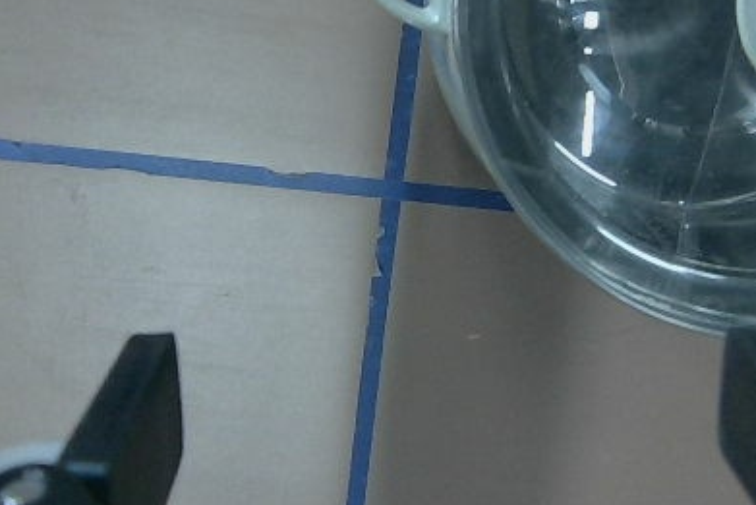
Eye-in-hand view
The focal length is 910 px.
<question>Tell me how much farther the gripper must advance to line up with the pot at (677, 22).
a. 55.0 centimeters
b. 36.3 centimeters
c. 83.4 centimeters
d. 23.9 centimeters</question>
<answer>d.</answer>
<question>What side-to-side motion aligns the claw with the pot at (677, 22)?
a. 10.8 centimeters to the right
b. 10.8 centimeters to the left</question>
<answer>a.</answer>
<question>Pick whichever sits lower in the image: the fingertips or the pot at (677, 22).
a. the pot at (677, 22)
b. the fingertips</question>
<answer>b.</answer>
